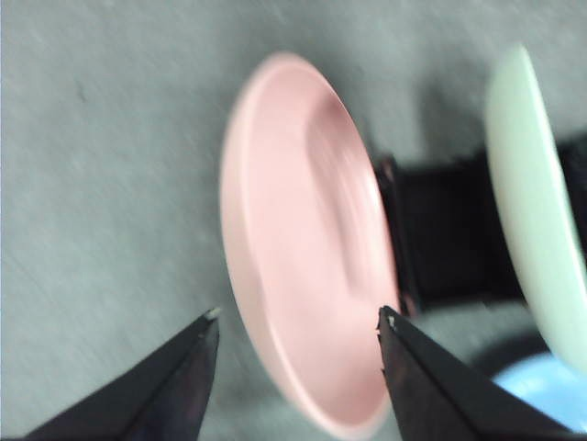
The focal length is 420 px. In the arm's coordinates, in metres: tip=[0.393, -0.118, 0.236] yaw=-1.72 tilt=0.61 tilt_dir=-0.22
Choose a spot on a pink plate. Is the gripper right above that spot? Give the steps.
Pink plate: pixel (303, 277)
Spot straight below the gripper: (289, 326)
Gap right in the picture ≈ 0.006 m
Gap up in the picture ≈ 0.028 m
Picture right, in the arm's axes = (cos(yaw), sin(yaw)) = (cos(-1.72), sin(-1.72)) = (-0.149, -0.989)
Picture up, in the arm's axes = (-sin(yaw), cos(yaw)) = (0.989, -0.149)
Move = gap right * picture right + gap up * picture up = 0.006 * (-0.149, -0.989) + 0.028 * (0.989, -0.149) = (0.027, -0.010) m
Target = tip + move = (0.393, -0.118) + (0.027, -0.010) = (0.420, -0.128) m
Length of the move = sqrt(0.027^2 + (-0.010)^2) = 0.029 m
Lined up (within 0.02 m)? 0.029 >= 0.02, so no
